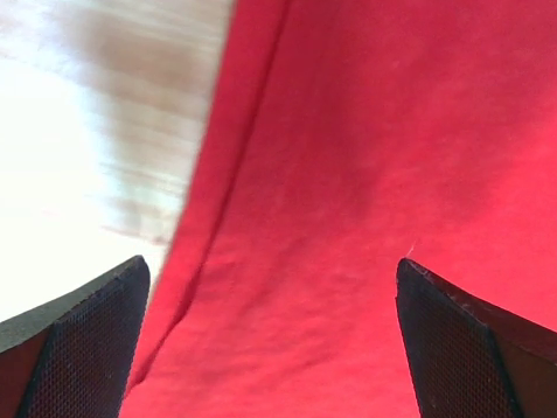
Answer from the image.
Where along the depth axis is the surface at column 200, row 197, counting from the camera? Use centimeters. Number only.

15.8

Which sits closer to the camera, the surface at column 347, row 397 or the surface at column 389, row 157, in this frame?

surface at column 389, row 157

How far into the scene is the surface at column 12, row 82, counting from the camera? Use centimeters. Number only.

13.0

